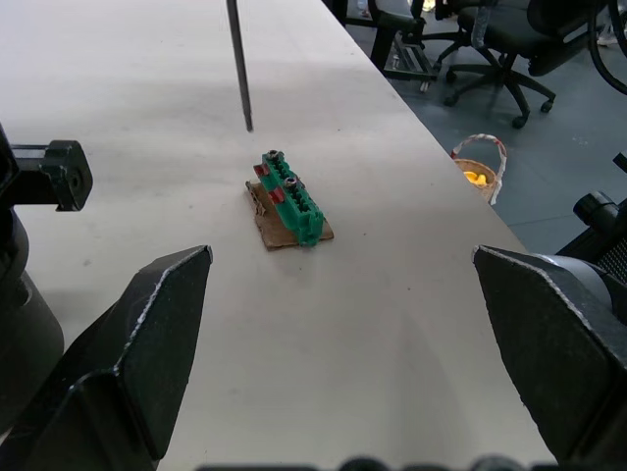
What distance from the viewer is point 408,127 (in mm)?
234

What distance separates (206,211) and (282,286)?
0.052m

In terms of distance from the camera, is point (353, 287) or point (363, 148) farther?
point (363, 148)

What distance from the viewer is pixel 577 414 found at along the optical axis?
0.063 m

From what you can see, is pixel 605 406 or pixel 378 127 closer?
pixel 605 406

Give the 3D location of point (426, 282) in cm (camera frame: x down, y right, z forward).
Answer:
(1.8, 4.4, 15.0)

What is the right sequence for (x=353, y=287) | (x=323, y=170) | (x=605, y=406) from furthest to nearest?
(x=323, y=170) > (x=353, y=287) > (x=605, y=406)

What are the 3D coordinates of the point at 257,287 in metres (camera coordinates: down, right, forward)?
(0.019, -0.020, 0.141)

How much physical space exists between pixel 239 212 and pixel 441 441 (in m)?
0.113

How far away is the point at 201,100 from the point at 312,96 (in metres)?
0.070

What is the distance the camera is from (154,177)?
0.599ft

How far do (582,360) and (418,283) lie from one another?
8.7cm

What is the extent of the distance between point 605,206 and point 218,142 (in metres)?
0.517

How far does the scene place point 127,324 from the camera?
0.206 feet

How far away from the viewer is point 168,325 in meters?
0.072

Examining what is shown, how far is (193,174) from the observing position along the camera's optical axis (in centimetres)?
18.6

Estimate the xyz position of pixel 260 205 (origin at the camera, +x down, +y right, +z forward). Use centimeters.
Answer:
(-1.3, -2.3, 16.5)

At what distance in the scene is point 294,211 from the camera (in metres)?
0.145

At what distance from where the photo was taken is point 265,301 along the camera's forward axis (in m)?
0.138

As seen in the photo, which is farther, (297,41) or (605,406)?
(297,41)

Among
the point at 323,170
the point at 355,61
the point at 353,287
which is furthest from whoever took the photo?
the point at 355,61

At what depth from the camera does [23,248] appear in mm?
86
